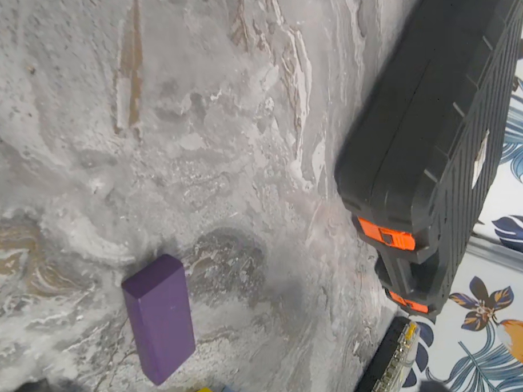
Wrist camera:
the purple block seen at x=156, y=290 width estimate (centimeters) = 3.2
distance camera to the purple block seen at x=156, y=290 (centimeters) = 18.2
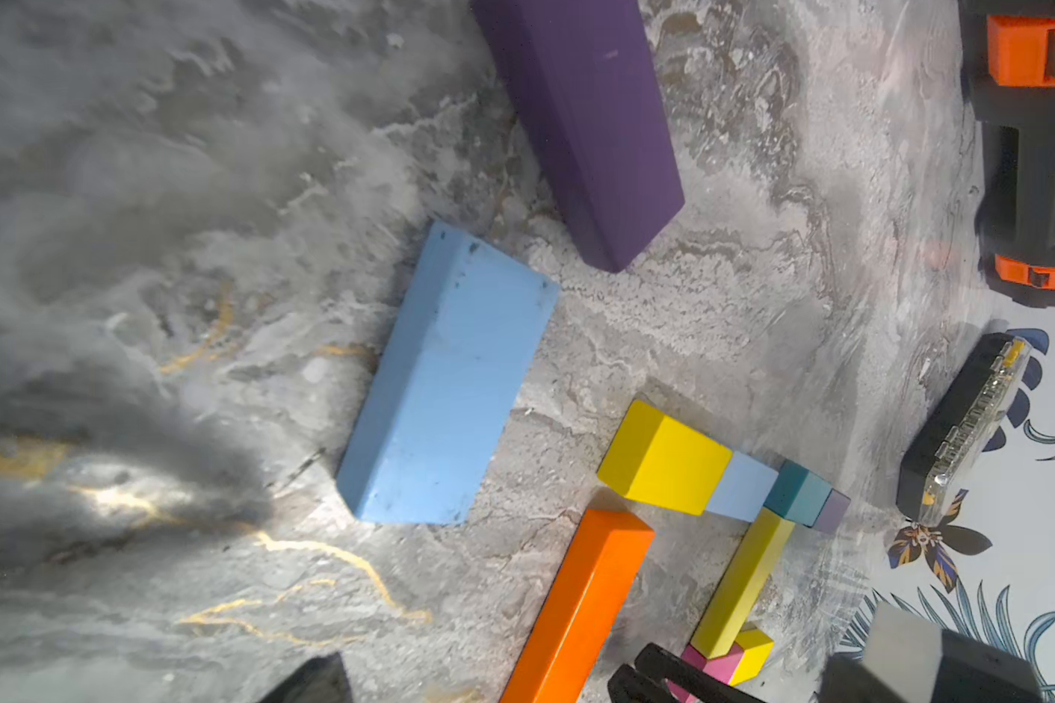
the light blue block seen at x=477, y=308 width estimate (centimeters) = 3.0
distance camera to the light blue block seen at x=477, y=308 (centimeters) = 10.5
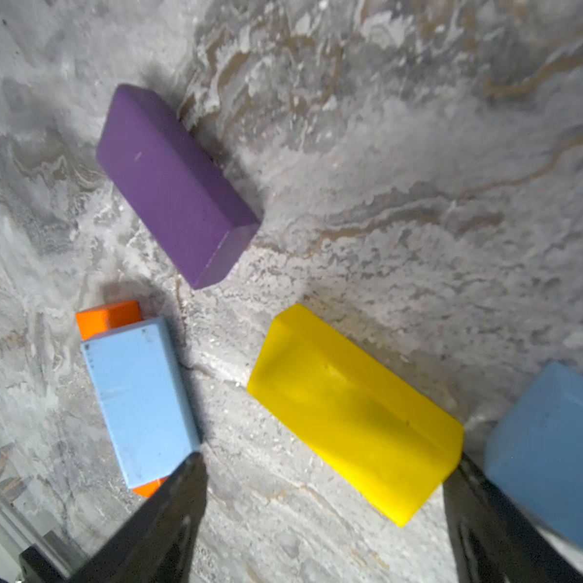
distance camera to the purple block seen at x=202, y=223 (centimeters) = 9.8
